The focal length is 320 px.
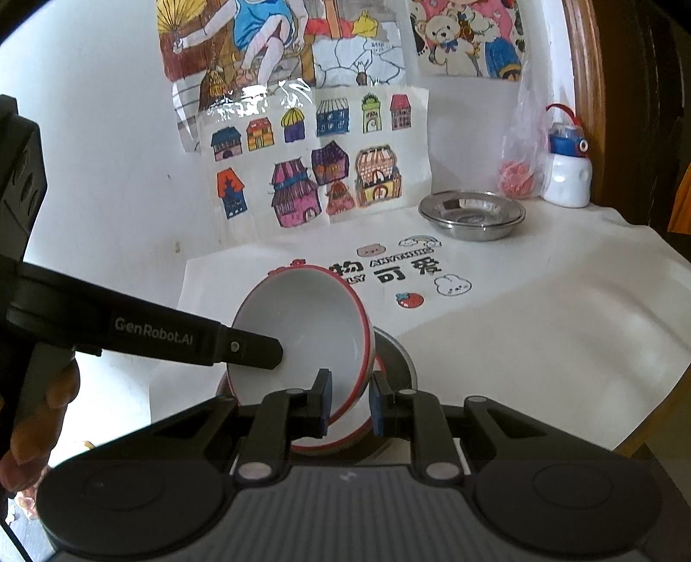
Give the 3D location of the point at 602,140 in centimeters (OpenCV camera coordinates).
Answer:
(50.1, -31.6, 42.1)

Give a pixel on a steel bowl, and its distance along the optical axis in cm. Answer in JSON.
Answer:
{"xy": [473, 214], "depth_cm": 46.8}

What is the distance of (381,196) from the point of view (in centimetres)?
52.8

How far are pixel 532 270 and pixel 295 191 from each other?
37.0 cm

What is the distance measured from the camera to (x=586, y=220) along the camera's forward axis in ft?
1.396

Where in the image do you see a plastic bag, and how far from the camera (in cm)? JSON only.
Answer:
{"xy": [518, 169], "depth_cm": 49.2}

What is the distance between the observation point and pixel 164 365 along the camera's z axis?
0.291 m

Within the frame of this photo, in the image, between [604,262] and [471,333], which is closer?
[471,333]

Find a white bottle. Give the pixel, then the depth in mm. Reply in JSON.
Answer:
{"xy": [567, 173], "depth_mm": 442}

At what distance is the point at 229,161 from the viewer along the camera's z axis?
17.23 inches

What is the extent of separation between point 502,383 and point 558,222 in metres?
0.363

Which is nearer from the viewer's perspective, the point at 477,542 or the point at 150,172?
the point at 477,542

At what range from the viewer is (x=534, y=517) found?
0.037 meters

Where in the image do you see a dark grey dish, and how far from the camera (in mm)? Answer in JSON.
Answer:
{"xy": [400, 359], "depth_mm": 195}

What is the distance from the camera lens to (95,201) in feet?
1.294

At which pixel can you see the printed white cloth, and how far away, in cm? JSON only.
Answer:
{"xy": [518, 337], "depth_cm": 25.8}

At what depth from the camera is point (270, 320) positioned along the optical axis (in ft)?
0.576

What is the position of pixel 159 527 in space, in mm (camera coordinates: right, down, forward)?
(-30, 36, 35)

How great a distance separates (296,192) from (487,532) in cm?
51.3

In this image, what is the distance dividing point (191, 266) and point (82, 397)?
1.703ft

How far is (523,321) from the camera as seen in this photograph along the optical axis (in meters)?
0.274

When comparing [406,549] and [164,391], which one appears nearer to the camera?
[406,549]
